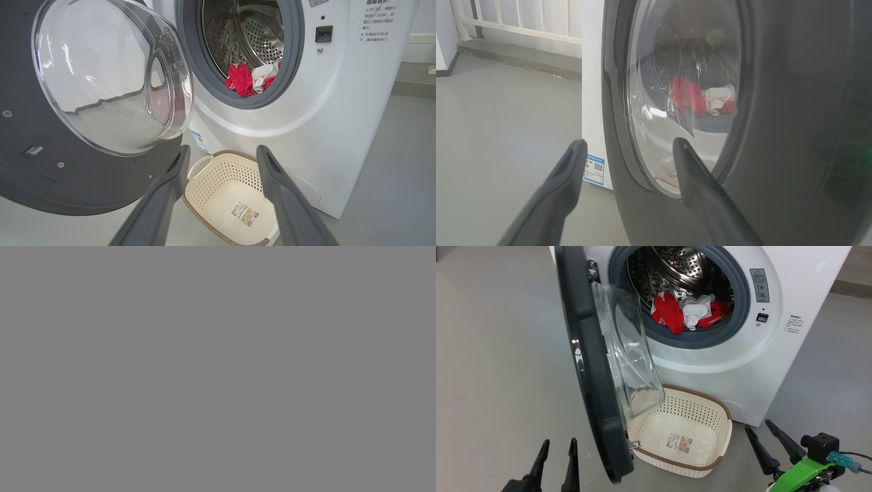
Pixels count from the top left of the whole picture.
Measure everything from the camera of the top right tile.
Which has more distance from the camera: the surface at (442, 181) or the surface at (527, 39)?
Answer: the surface at (527, 39)
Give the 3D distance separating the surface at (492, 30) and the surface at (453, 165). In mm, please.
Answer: 1187 mm
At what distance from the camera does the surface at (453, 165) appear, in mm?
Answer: 672 mm
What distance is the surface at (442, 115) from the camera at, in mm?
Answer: 876 mm
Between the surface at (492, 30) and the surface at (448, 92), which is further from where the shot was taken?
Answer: the surface at (492, 30)
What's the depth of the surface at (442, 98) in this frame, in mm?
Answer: 994 mm
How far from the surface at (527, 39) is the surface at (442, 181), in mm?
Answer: 1131 mm
